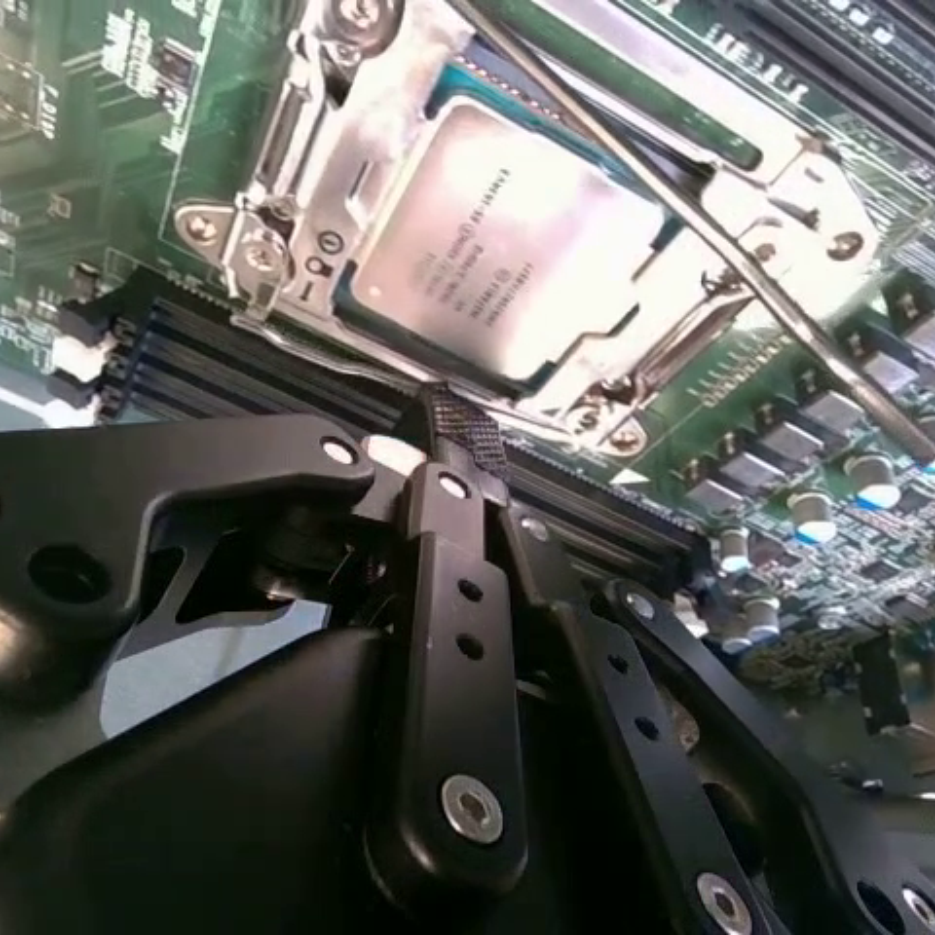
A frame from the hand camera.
Assuming the lens faces south, is the cpu located at (x=489, y=246) west or east of the lever located at (x=772, y=295)?
east
Starting your eye at the lever located at (x=772, y=295) in the image and moving it to the cpu located at (x=489, y=246), does your gaze move left or right?
left
